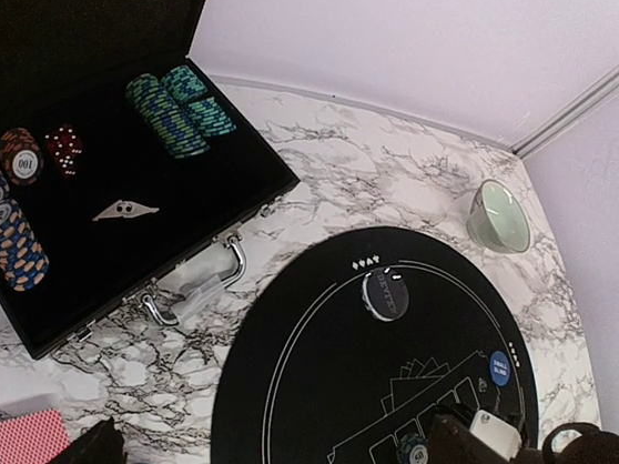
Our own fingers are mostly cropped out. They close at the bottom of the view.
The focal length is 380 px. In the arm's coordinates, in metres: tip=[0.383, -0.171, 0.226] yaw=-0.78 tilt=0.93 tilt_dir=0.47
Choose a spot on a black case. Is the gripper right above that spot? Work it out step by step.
Black case: pixel (38, 53)
Going straight down, the gripper lands at: (172, 420)
Gap right in the picture ≈ -0.167 m
Gap up in the picture ≈ 0.274 m
Picture right, in the arm's axes = (cos(yaw), sin(yaw)) = (cos(-0.78), sin(-0.78)) = (0.711, -0.703)
Picture up, in the arm's axes = (-sin(yaw), cos(yaw)) = (0.703, 0.711)
Move = gap right × picture right + gap up × picture up = -0.167 × (0.711, -0.703) + 0.274 × (0.703, 0.711) = (0.074, 0.312) m
Target = tip + move = (0.383, -0.171) + (0.074, 0.312) = (0.457, 0.141) m
Distance to move = √(0.074² + 0.312²) = 0.321 m
Lined up (within 0.02 m)? 0.321 ≥ 0.02, so no
